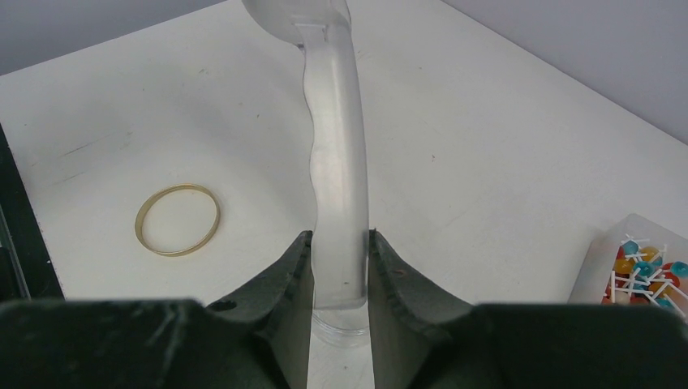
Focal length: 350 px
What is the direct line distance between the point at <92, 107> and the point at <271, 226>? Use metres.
0.323 metres

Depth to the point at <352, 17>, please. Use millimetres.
624 millimetres

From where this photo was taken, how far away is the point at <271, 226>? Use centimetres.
38.2 centimetres

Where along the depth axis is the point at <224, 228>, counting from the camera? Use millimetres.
379 millimetres

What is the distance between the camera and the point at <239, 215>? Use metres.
0.388 metres

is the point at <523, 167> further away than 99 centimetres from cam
no

